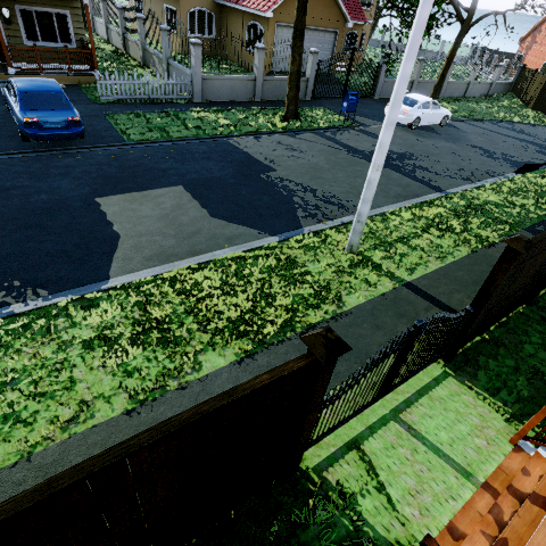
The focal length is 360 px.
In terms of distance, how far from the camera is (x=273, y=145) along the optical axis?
14.7 m

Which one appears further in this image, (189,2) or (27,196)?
(189,2)

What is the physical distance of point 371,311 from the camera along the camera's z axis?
7.36 meters

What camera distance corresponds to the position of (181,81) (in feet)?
55.1

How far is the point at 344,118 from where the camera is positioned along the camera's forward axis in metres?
19.0

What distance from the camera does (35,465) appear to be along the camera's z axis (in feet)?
14.7

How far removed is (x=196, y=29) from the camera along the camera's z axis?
25311mm

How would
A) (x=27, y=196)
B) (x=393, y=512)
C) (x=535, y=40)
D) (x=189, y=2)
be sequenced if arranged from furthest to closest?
(x=535, y=40) > (x=189, y=2) > (x=27, y=196) > (x=393, y=512)

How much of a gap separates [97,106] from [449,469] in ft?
55.3

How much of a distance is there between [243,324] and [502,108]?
102 ft

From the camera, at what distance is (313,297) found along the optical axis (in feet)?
24.7

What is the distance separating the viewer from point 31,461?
452 centimetres

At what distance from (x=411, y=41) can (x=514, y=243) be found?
4.02 m

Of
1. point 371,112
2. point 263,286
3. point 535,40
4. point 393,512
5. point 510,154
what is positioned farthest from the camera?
point 535,40

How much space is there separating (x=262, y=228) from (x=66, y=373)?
564 centimetres

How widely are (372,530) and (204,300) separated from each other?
15.0 ft

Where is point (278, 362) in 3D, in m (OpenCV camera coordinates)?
(0.10, 1.50, 6.08)

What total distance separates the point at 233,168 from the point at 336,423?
369 inches

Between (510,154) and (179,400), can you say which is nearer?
(179,400)

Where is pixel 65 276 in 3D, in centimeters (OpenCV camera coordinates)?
(-403, 9, 734)

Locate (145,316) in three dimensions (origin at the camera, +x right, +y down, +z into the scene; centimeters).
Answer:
(-227, 79, 662)

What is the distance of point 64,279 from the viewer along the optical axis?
7.29 m

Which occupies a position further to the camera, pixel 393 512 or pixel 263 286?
pixel 263 286
